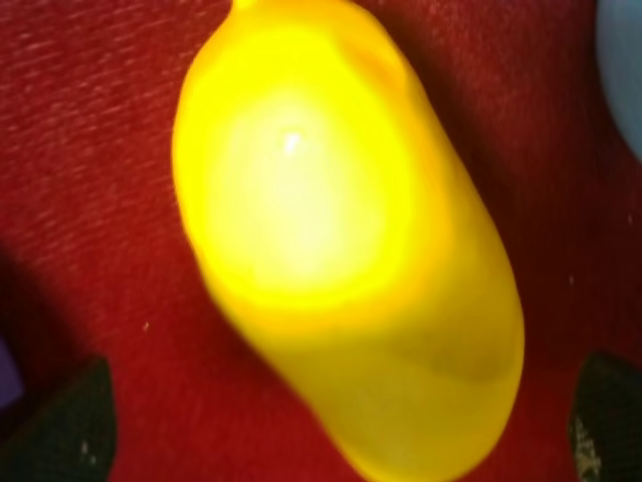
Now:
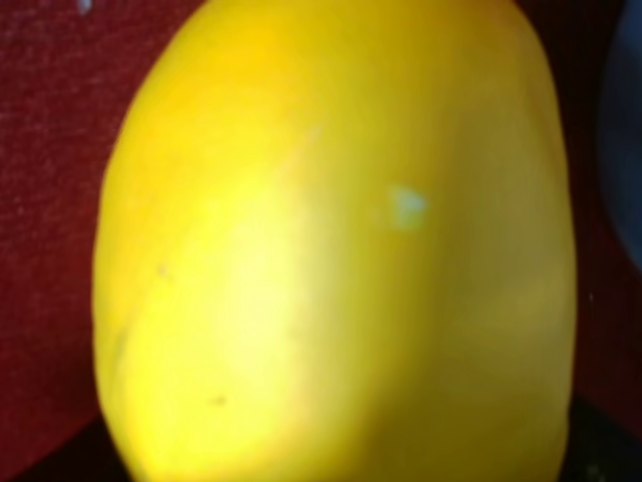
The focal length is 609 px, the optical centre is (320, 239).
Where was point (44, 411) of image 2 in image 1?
[201, 365]
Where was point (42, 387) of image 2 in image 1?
[198, 345]
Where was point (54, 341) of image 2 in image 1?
[205, 306]
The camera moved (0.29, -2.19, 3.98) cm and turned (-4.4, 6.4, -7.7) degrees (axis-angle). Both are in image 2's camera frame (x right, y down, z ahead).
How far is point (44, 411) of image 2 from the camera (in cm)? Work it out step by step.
Match in image 1: (201, 365)
Lens distortion: small
With the camera's turn undone = (201, 365) rotated by (4.4, -6.4, 7.7) degrees = (117, 298)
Shift in y = 298 - 411 = -113 px
Pixels from centre = 298 - 239 = 59 px
Depth = (focal length * move down - pixels from centre * move ahead) / shift = (609 * (-2.19) - 59 * 3.98) / (-113) = (-1333.71 - 234.82) / (-113) = -1568.53 / (-113) = 13.9 cm
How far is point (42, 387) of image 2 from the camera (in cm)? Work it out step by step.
Match in image 1: (198, 345)
Lens distortion: small
With the camera's turn undone = (198, 345) rotated by (4.4, -6.4, 7.7) degrees = (117, 278)
Shift in y = 278 - 387 = -109 px
Pixels from centre = 278 - 239 = 39 px
Depth = (focal length * move down - pixels from centre * move ahead) / shift = (609 * (-2.19) - 39 * 3.98) / (-109) = (-1333.71 - 155.22) / (-109) = -1488.93 / (-109) = 13.7 cm
